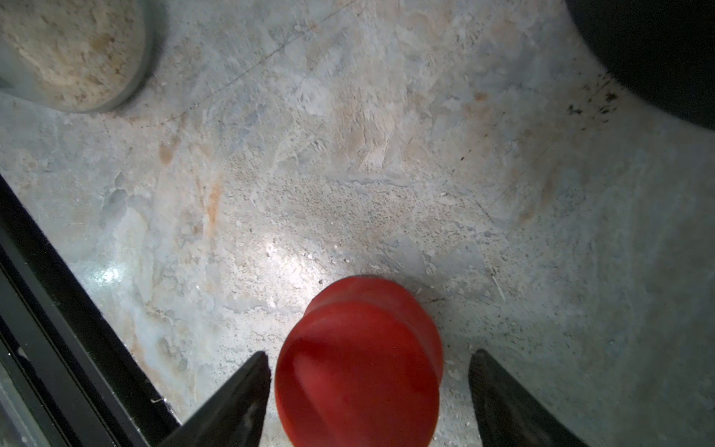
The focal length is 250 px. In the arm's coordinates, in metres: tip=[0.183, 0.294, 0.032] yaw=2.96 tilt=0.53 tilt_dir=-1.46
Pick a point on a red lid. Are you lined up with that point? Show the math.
Red lid: pixel (359, 363)
Spot straight below the gripper: (365, 364)
Gap right in the picture ~ 0.000 m
Gap up in the picture ~ 0.006 m
Picture right, in the arm's axes = (cos(yaw), sin(yaw)) = (cos(2.96), sin(2.96)) = (-0.984, 0.181)
Picture up, in the arm's axes = (-sin(yaw), cos(yaw)) = (-0.181, -0.984)
Move = gap right * picture right + gap up * picture up = 0.000 * (-0.984, 0.181) + 0.006 * (-0.181, -0.984) = (-0.001, -0.006) m
Target = tip + move = (0.183, 0.294) + (-0.001, -0.006) = (0.182, 0.288) m
Length of the move = sqrt((-0.001)**2 + (-0.006)**2) = 0.006 m
Lined up (within 0.02 m)? 0.006 < 0.02, so yes
